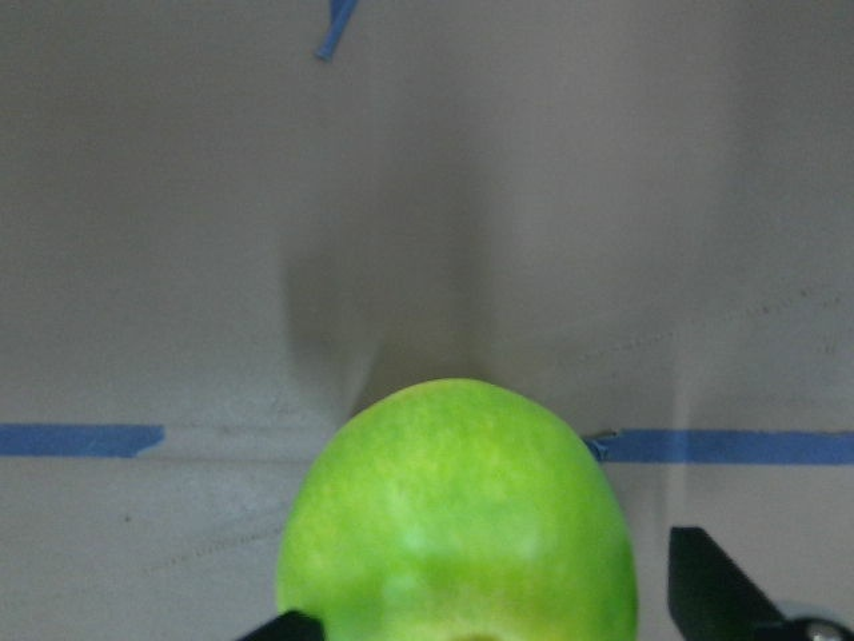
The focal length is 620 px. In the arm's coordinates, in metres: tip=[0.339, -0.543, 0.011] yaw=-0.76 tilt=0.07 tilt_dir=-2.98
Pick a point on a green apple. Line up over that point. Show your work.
Green apple: at (455, 517)
Where the gripper would land: (473, 515)
Error right in the image: about -0.005 m
Error up in the image: about 0.026 m
Image right, in the arm's axes = (cos(yaw), sin(yaw)) = (cos(-0.76), sin(-0.76)) = (0.725, -0.689)
Image up, in the arm's axes = (-sin(yaw), cos(yaw)) = (0.689, 0.725)
Move = error right * image right + error up * image up = -0.005 * (0.725, -0.689) + 0.026 * (0.689, 0.725) = (0.014, 0.022) m
Goal = tip + move = (0.339, -0.543) + (0.014, 0.022) = (0.353, -0.521) m
Length of the move = sqrt(0.014^2 + 0.022^2) = 0.026 m
Already lined up (within 0.02 m)? 0.026 >= 0.02, so no
